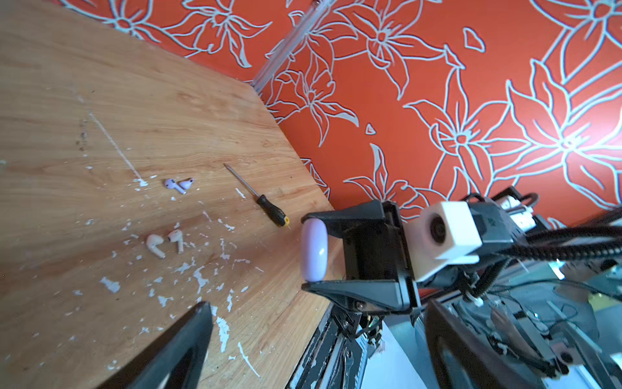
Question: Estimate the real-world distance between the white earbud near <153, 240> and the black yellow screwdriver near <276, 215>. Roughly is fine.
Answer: Approximately 243 mm.

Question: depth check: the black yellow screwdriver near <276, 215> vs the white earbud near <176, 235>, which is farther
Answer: The black yellow screwdriver.

